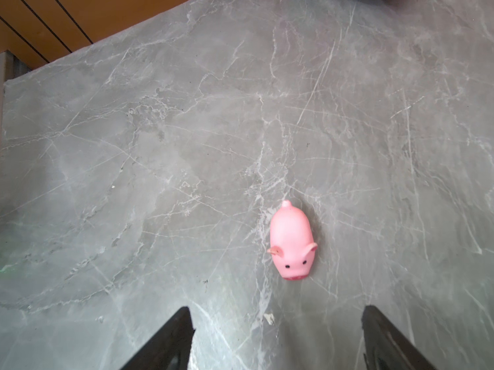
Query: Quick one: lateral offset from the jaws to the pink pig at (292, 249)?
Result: right 8 millimeters
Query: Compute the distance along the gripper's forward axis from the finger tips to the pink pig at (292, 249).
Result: 51 millimeters
